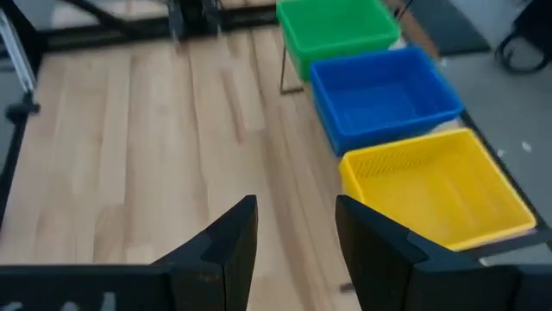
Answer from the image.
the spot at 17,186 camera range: 48.2 cm.
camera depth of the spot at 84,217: 46.1 cm.
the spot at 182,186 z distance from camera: 49.3 cm.
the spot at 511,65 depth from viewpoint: 157.3 cm.
